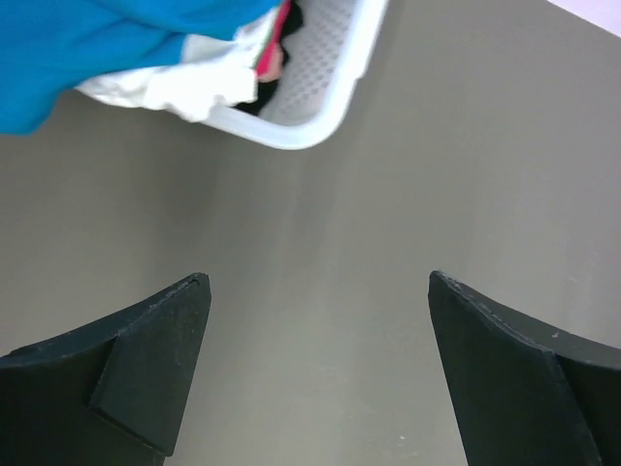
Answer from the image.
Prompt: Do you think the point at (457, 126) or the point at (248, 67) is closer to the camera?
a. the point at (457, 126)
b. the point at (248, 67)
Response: b

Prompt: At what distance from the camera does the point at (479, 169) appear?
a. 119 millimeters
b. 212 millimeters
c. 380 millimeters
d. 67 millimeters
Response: c

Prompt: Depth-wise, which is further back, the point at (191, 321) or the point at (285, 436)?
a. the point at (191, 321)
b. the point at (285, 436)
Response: b

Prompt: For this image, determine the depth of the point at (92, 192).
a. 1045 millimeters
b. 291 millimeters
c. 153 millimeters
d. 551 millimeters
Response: b

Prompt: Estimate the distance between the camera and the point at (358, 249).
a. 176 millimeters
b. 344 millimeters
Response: b

